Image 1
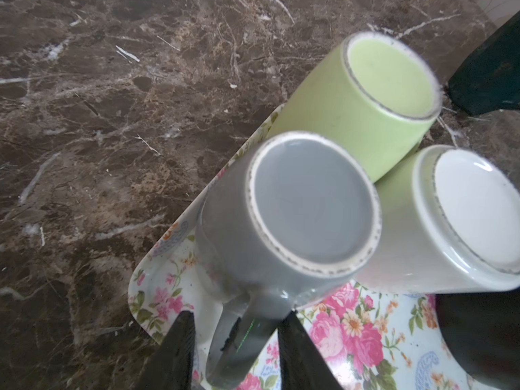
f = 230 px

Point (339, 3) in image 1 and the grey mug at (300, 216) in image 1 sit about 15.1 in from each other.
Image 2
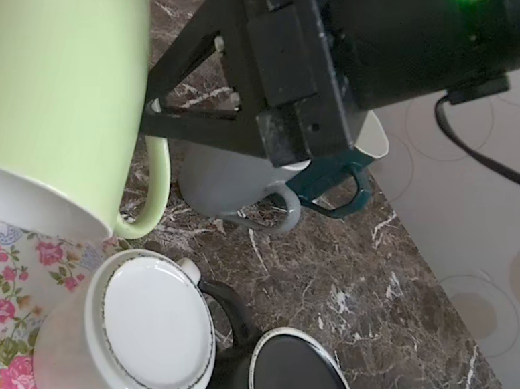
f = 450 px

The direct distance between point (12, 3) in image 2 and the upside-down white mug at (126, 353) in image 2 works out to 6.2 in.
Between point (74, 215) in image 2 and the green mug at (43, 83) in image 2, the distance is 2.3 in.
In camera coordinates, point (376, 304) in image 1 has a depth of 7.6 in.
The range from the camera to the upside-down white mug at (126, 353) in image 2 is 8.4 in.
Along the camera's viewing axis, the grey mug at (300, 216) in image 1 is 3.1 in out.
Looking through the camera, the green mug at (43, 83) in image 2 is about 5.4 in away.
